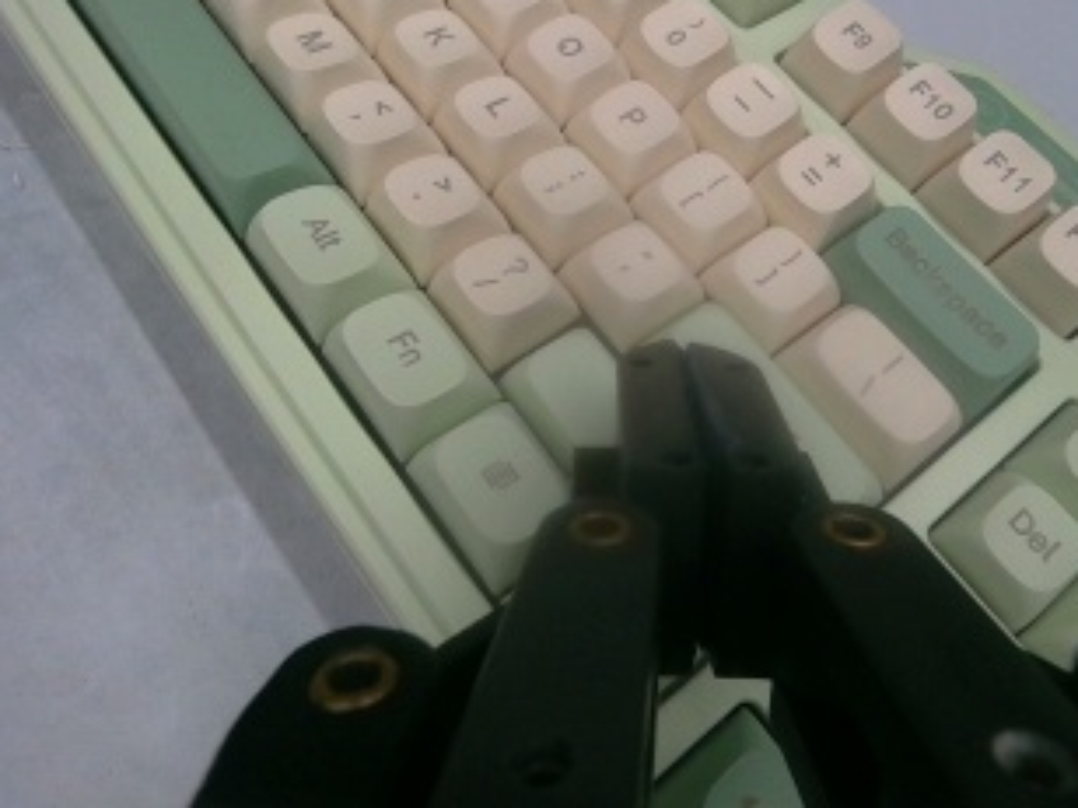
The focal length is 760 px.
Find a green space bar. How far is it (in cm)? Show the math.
Position in the image: (218, 117)
Edge pixels: (149, 107), (232, 48)
Size in the image = √((232 - 149)² + (107 - 48)²) = 102 px
Physical size ≈ 1.7 cm
Distance = focal length × physical size / size in the image = 760 × 1.7 / 102 = 12.7 cm
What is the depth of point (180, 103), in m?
0.122
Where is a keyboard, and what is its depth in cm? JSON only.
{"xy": [474, 176], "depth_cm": 12.9}
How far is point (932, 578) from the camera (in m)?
0.064
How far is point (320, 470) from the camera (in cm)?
10.9
